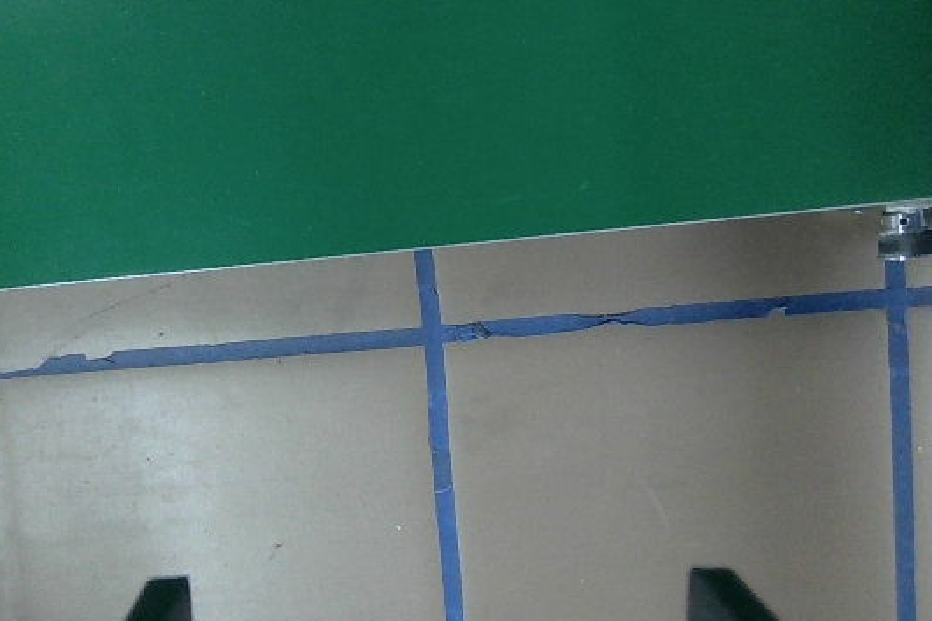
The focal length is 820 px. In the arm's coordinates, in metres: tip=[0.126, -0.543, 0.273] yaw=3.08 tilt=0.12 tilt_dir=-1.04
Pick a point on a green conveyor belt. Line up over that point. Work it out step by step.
Green conveyor belt: pixel (641, 49)
Going straight down, the gripper lands at: (435, 399)
Gap right in the picture ≈ 0.092 m
Gap up in the picture ≈ 0.160 m
Picture right, in the arm's axes = (cos(yaw), sin(yaw)) = (cos(3.08), sin(3.08)) = (-0.998, 0.062)
Picture up, in the arm's axes = (-sin(yaw), cos(yaw)) = (-0.062, -0.998)
Move = gap right × picture right + gap up × picture up = 0.092 × (-0.998, 0.062) + 0.160 × (-0.062, -0.998) = (-0.102, -0.154) m
Target = tip + move = (0.126, -0.543) + (-0.102, -0.154) = (0.024, -0.697) m
Length of the move = √((-0.102)² + (-0.154)²) = 0.185 m
Lined up before the move (within 0.02 m)? 0.185 ≥ 0.02, so no
